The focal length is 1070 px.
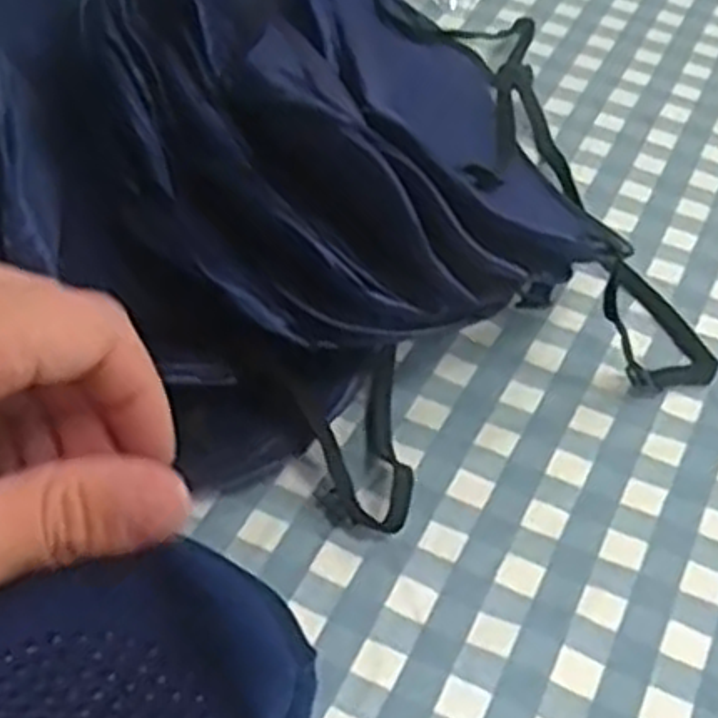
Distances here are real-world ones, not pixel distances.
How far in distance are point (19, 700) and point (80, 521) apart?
3.8 centimetres

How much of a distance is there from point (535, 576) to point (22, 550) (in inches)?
4.74

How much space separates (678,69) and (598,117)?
0.056m

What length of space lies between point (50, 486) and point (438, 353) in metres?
0.127

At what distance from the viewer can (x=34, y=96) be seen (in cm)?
32.5

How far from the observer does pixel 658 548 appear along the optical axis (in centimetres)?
27.2

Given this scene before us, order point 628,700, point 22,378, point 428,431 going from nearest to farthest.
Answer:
1. point 22,378
2. point 628,700
3. point 428,431

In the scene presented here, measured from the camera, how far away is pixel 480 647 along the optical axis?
0.815 ft

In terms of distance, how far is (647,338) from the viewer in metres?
0.322

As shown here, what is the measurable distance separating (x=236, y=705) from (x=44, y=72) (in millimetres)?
210

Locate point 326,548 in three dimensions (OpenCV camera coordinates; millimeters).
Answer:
(-8, 46, 264)

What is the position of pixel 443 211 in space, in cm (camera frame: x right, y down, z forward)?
(2.0, -3.6, 25.9)

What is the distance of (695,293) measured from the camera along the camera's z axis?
0.340m

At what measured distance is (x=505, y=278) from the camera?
264 mm

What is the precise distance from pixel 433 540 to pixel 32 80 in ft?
0.621

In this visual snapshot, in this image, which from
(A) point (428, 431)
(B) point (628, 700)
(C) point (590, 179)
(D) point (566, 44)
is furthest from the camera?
(D) point (566, 44)

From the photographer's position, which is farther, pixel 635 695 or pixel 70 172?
pixel 70 172

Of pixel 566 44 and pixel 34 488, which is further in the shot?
pixel 566 44

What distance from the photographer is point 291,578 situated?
0.258 m

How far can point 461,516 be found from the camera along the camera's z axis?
27.4cm

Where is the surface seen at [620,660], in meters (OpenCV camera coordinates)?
(0.059, 0.068, 0.249)

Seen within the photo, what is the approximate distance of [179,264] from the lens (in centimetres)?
27.5
